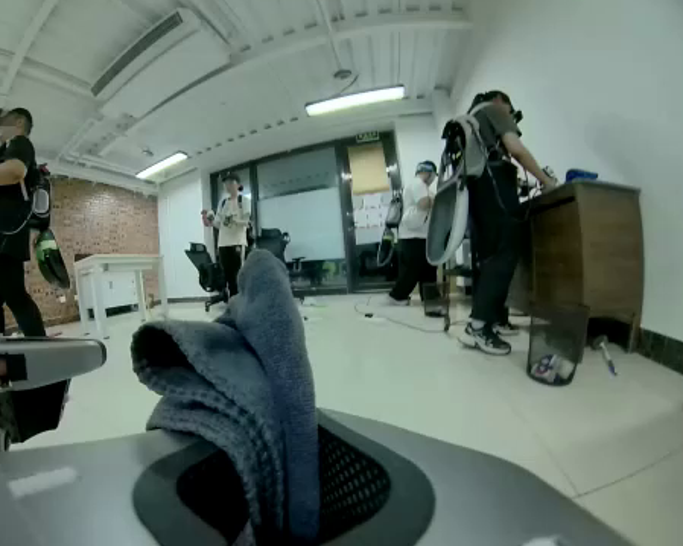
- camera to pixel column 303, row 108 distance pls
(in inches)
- around 122.7 in
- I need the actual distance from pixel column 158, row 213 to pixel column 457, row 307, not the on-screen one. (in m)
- around 5.531 m
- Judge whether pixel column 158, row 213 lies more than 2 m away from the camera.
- yes
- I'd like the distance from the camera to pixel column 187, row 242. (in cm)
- around 381.6 cm
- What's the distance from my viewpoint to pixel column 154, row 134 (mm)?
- around 2583 mm
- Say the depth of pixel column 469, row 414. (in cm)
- around 56.6 cm
